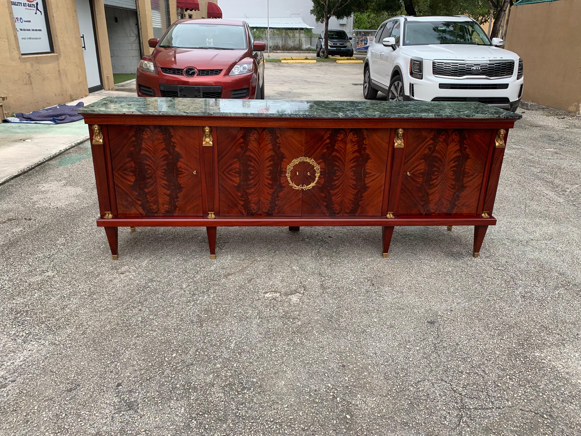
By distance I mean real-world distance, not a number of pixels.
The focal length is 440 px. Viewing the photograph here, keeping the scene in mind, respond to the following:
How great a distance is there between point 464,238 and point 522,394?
2152mm

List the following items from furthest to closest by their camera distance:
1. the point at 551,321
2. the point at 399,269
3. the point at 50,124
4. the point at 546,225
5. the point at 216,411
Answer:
the point at 50,124 > the point at 546,225 > the point at 399,269 > the point at 551,321 > the point at 216,411

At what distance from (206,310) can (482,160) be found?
249 cm

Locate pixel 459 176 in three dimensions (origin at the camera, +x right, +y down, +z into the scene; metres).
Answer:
(1.40, -0.34, 3.67)

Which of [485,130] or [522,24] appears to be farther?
[522,24]

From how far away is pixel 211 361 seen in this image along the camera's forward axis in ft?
8.50

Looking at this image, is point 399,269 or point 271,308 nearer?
point 271,308

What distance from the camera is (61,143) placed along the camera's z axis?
7.26 metres

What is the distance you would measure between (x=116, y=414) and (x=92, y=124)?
2127 mm

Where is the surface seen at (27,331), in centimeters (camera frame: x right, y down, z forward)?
(-166, 72, 281)

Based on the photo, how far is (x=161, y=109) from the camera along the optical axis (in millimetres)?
3383

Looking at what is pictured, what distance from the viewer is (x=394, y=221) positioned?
3.74 meters

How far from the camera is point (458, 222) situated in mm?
3771

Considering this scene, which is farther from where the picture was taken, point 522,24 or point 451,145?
point 522,24

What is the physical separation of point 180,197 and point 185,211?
130mm

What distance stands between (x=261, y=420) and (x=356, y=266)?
71.8 inches

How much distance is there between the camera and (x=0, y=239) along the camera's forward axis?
4.06 meters

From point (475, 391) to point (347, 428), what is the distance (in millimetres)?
770

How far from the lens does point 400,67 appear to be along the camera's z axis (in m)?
8.72

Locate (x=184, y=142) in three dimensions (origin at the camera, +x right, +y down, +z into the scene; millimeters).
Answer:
(-826, -585, 3451)

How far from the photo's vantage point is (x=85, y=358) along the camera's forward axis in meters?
2.59

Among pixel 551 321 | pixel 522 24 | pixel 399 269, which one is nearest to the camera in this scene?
pixel 551 321

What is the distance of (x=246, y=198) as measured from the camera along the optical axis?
365 cm
